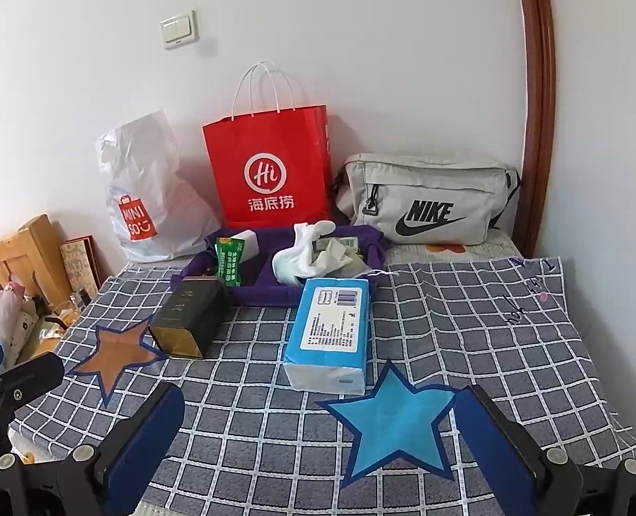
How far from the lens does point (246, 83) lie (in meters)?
0.63

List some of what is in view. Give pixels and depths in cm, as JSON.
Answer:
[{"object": "blue star", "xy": [392, 429], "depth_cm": 29.9}]

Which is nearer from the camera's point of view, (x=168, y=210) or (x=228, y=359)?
(x=228, y=359)

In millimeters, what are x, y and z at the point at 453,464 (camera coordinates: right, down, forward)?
(139, 205, 252)

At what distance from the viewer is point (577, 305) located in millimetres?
503

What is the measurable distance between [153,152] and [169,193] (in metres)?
0.09

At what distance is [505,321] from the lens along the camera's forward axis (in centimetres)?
41.2

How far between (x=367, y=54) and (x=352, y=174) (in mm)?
280

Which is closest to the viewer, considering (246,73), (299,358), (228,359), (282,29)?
(299,358)

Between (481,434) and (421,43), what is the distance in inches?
28.61

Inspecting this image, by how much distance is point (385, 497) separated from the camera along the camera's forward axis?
9.16 inches

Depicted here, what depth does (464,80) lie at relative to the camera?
22.94 inches

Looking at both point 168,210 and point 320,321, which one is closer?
point 320,321

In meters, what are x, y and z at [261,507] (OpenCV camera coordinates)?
(-0.056, 0.237, 0.234)

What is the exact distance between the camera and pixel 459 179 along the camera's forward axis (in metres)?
0.58

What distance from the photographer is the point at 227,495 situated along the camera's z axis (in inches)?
9.70

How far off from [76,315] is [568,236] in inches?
44.63

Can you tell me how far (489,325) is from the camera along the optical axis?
1.350 feet
